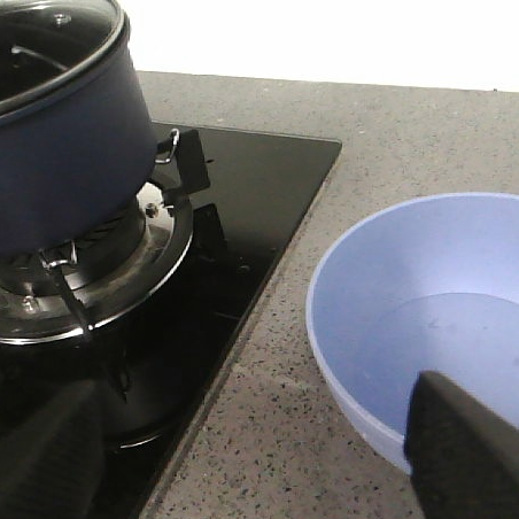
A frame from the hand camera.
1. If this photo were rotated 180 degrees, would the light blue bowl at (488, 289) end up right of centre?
no
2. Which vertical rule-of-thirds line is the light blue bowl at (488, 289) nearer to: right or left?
right
